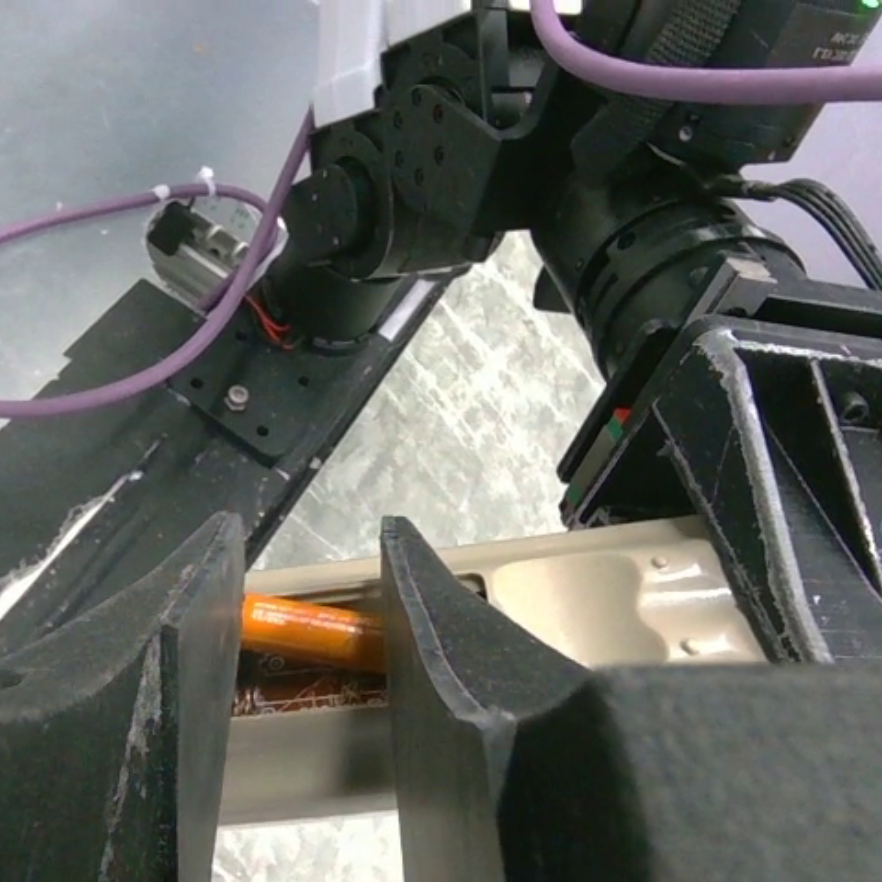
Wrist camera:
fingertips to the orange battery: 18 millimetres
